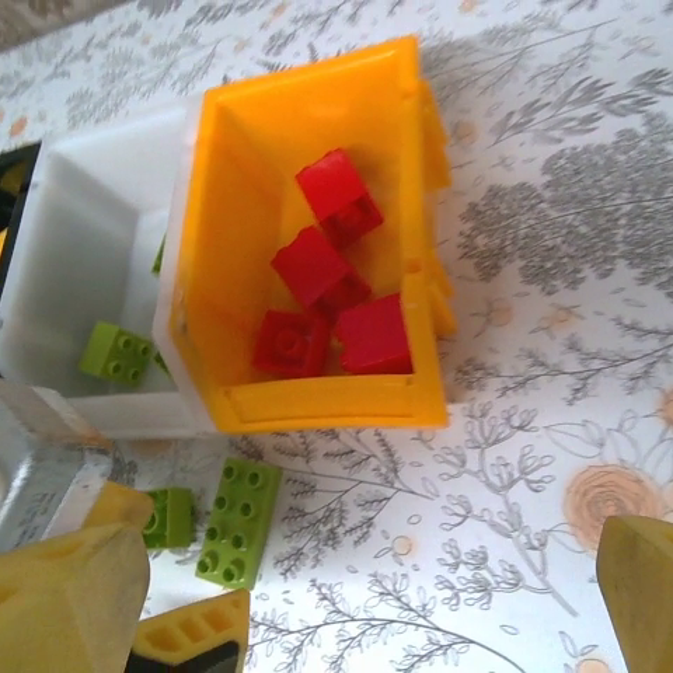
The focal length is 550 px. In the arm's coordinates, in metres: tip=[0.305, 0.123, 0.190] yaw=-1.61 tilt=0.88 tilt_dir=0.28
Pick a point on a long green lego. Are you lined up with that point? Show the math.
Long green lego: at (170, 526)
Spot straight below the gripper: (510, 547)
Error right in the picture: about -0.170 m
Error up in the picture: about 0.014 m
Picture right, in the arm's axes = (cos(yaw), sin(yaw)) = (cos(-1.61), sin(-1.61)) = (-0.039, -0.999)
Picture up, in the arm's axes = (-sin(yaw), cos(yaw)) = (0.999, -0.039)
Move = error right * picture right + error up * picture up = -0.170 * (-0.039, -0.999) + 0.014 * (0.999, -0.039) = (0.021, 0.169) m
Goal = tip + move = (0.305, 0.123) + (0.021, 0.169) = (0.326, 0.292) m
Distance to move = sqrt(0.021^2 + 0.169^2) = 0.170 m
Lined up (within 0.02 m)? 0.170 >= 0.02, so no
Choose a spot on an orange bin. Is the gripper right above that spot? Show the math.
Orange bin: at (363, 101)
Spot straight below the gripper: (510, 547)
Error right in the picture: about -0.042 m
Error up in the picture: about 0.219 m
Picture right, in the arm's axes = (cos(yaw), sin(yaw)) = (cos(-1.61), sin(-1.61)) = (-0.039, -0.999)
Picture up, in the arm's axes = (-sin(yaw), cos(yaw)) = (0.999, -0.039)
Move = error right * picture right + error up * picture up = -0.042 * (-0.039, -0.999) + 0.219 * (0.999, -0.039) = (0.220, 0.033) m
Goal = tip + move = (0.305, 0.123) + (0.220, 0.033) = (0.525, 0.156) m
Distance to move = sqrt(0.220^2 + 0.033^2) = 0.222 m
Lined up (within 0.02 m)? 0.222 >= 0.02, so no
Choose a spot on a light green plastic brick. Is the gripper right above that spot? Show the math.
Light green plastic brick: at (239, 526)
Spot straight below the gripper: (510, 547)
Error right in the picture: about -0.137 m
Error up in the picture: about 0.014 m
Picture right, in the arm's axes = (cos(yaw), sin(yaw)) = (cos(-1.61), sin(-1.61)) = (-0.039, -0.999)
Picture up, in the arm's axes = (-sin(yaw), cos(yaw)) = (0.999, -0.039)
Move = error right * picture right + error up * picture up = -0.137 * (-0.039, -0.999) + 0.014 * (0.999, -0.039) = (0.019, 0.136) m
Goal = tip + move = (0.305, 0.123) + (0.019, 0.136) = (0.324, 0.259) m
Distance to move = sqrt(0.019^2 + 0.136^2) = 0.137 m
Lined up (within 0.02 m)? 0.137 >= 0.02, so no
